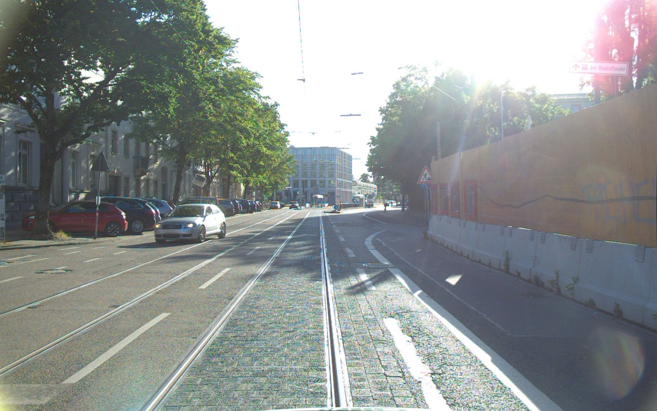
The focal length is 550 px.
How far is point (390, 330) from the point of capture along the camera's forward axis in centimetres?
642

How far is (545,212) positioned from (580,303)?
2557mm

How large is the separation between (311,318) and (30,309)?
158 inches

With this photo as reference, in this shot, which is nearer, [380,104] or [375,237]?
[375,237]

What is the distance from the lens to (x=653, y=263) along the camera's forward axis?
7357 millimetres

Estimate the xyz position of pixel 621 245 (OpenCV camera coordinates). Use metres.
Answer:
(4.23, 0.61, 8.11)

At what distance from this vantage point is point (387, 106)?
5447cm

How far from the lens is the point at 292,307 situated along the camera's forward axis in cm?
772

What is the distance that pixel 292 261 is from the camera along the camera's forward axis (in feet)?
44.5

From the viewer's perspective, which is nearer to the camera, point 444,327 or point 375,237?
point 444,327

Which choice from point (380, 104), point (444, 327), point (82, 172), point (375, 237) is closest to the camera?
point (444, 327)

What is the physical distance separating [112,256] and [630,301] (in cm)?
1239

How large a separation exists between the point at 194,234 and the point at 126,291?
11334mm

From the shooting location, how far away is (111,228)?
2351 cm

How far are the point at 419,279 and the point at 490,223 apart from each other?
4716 mm

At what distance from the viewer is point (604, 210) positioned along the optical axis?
28.1 feet

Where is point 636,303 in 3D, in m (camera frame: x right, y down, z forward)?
(4.13, 1.32, 7.53)

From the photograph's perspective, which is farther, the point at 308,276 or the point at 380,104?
the point at 380,104

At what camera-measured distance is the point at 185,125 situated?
113 ft

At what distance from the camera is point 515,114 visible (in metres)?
37.4

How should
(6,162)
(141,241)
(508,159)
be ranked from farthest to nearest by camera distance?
1. (6,162)
2. (141,241)
3. (508,159)

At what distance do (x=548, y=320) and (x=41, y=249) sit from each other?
1556 cm

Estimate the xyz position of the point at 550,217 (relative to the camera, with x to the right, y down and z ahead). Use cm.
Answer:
(422, 28, 1074)
